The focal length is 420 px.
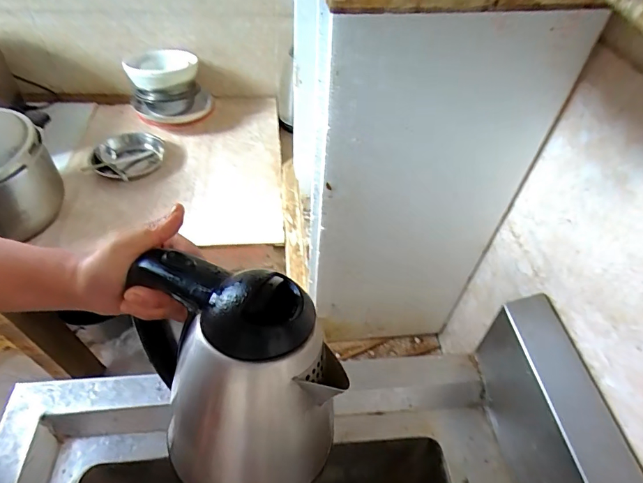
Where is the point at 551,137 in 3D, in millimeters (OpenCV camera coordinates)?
(247, -111, 457)

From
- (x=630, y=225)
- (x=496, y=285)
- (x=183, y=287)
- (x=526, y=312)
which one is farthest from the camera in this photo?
(x=496, y=285)

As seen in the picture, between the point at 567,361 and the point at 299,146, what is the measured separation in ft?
2.073

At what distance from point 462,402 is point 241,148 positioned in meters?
0.767

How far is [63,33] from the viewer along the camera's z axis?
3.359 feet

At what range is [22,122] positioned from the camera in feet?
2.536

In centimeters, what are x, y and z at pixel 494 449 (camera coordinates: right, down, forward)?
(20.2, 24.3, 49.7)

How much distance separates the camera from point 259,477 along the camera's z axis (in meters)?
0.323

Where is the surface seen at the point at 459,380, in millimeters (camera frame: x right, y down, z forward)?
(172, 173, 529)

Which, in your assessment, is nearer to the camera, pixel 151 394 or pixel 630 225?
pixel 630 225

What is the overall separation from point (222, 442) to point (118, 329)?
114.3cm

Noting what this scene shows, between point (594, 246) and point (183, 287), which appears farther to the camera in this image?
point (594, 246)

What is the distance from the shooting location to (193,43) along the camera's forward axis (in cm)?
102.1

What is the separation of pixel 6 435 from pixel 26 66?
951 millimetres

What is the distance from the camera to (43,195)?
2.694ft

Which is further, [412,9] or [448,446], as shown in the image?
[448,446]

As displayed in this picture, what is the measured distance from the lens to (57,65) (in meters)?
1.063

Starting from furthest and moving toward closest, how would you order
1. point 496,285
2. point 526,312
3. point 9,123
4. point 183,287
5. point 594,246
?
point 9,123
point 496,285
point 526,312
point 594,246
point 183,287

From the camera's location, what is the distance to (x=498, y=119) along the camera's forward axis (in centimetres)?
40.0

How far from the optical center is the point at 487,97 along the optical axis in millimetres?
356

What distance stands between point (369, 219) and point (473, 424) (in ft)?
0.916

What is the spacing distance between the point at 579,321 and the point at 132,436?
0.495 metres

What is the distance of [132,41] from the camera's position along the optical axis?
102.3cm
